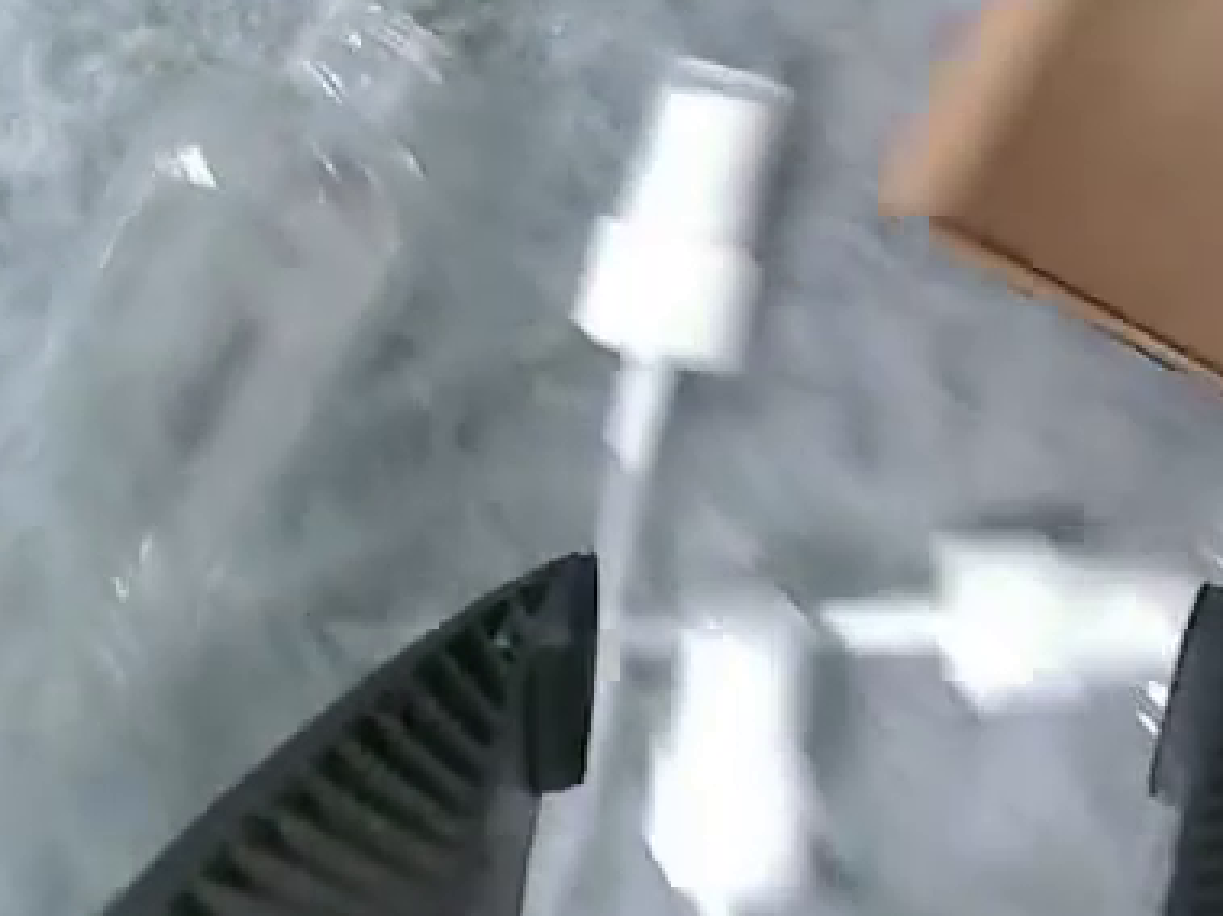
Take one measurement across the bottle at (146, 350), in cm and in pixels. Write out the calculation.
Physical size ≈ 4.2 cm
Edge pixels: (58, 296), (294, 441)
Size in the image = sqrt((294 - 58)^2 + (441 - 296)^2) = 277 px
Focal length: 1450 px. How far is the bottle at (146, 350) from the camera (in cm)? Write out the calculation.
Distance = focal length * physical size / size in the image = 1450 * 4.2 / 277 = 22.0 cm
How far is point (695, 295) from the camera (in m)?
0.212
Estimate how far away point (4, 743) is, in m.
0.238
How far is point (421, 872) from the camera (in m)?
0.097
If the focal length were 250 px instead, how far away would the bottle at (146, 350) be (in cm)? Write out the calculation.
Distance = focal length * physical size / size in the image = 250 * 4.2 / 277 = 3.8 cm
